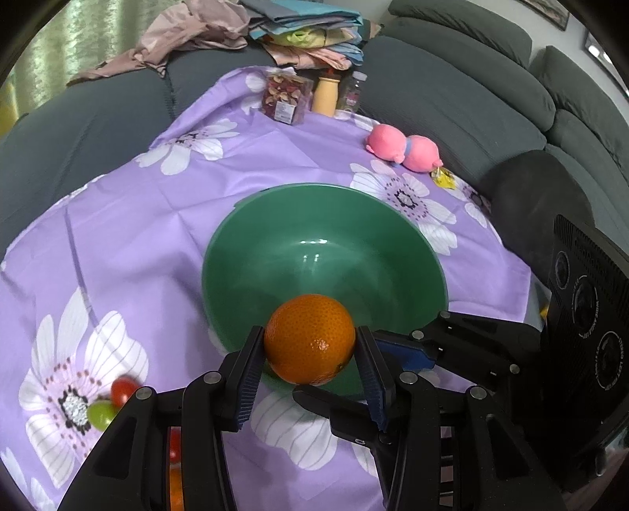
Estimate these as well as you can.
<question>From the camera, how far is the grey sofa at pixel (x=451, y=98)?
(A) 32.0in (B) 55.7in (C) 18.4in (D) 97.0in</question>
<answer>C</answer>
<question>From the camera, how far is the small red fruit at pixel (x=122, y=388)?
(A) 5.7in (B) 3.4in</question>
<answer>A</answer>
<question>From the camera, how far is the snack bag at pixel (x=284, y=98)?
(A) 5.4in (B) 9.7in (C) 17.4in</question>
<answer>C</answer>
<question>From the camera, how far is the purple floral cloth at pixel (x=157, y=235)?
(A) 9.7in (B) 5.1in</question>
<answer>A</answer>
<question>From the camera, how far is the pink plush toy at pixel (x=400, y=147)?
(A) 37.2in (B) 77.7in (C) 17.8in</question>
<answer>C</answer>
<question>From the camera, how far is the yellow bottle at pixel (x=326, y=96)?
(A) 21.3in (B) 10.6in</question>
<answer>A</answer>
